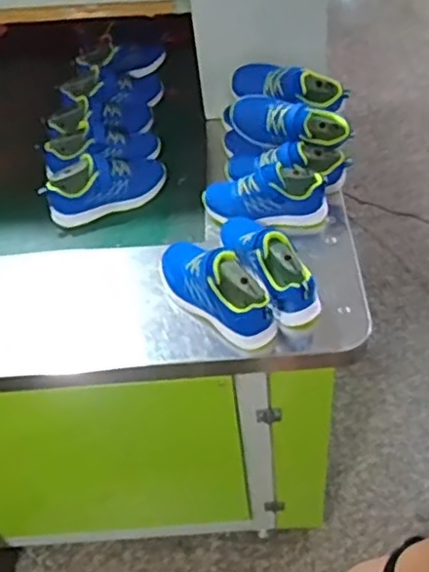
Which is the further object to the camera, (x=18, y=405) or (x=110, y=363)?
(x=18, y=405)

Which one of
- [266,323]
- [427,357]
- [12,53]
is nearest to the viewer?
[266,323]

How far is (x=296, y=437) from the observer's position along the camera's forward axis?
1.380 m

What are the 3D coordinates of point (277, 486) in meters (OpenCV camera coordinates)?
(0.133, 0.419, 1.382)

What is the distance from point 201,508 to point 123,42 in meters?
1.068

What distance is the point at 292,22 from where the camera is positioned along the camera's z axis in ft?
4.085

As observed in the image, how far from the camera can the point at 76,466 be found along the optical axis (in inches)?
54.50

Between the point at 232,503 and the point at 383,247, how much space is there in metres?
1.013

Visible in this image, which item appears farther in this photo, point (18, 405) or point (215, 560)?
point (215, 560)

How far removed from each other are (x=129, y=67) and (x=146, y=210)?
1.656 ft

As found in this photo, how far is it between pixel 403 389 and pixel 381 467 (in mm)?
249

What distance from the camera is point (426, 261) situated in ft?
6.988

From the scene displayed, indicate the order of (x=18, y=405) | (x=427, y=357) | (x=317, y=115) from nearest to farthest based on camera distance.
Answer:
(x=317, y=115) < (x=18, y=405) < (x=427, y=357)

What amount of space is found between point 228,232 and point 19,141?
599 mm

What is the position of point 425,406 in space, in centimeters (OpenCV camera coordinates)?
(56.3, 32.2, 172.1)

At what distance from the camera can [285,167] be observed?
111.3 centimetres

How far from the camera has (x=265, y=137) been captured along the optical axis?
3.781 feet

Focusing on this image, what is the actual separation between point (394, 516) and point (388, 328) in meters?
0.601

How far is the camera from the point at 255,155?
3.883ft

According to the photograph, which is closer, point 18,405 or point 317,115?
point 317,115

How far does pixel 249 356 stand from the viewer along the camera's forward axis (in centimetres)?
98.0

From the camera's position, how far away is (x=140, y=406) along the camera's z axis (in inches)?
51.26

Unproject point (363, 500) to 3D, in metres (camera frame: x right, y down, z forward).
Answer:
(0.357, 0.512, 1.564)
